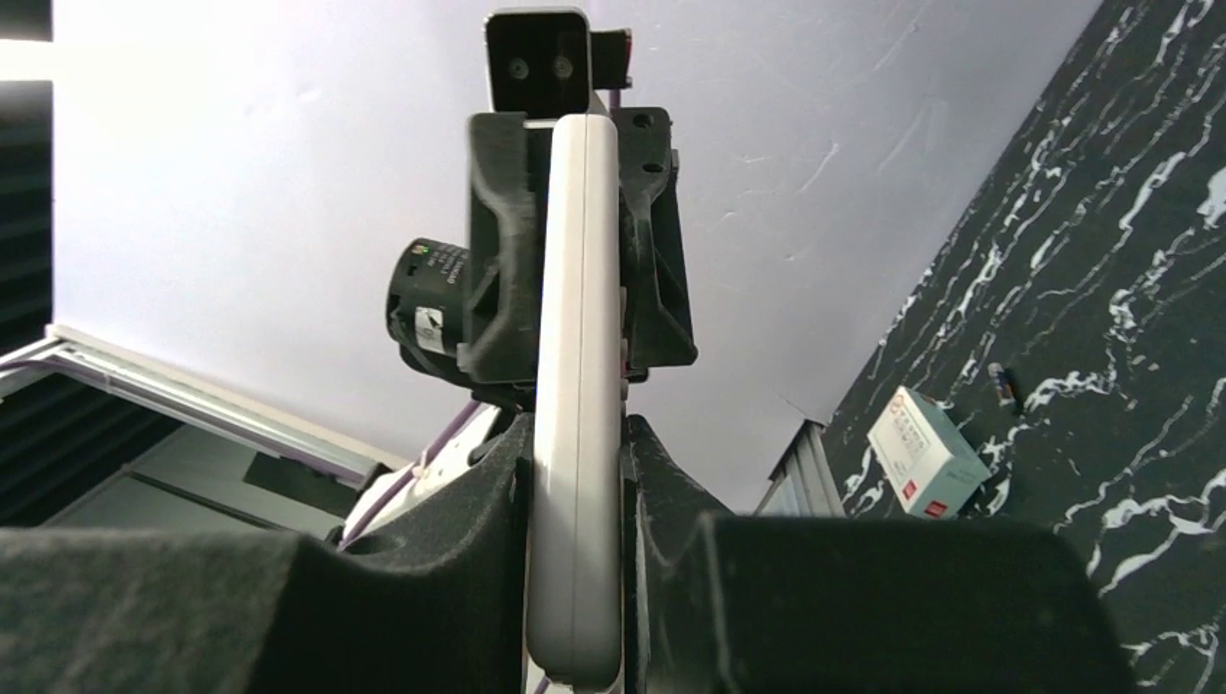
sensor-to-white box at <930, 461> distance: 45.1 centimeters
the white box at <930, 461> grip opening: 6.4 centimeters
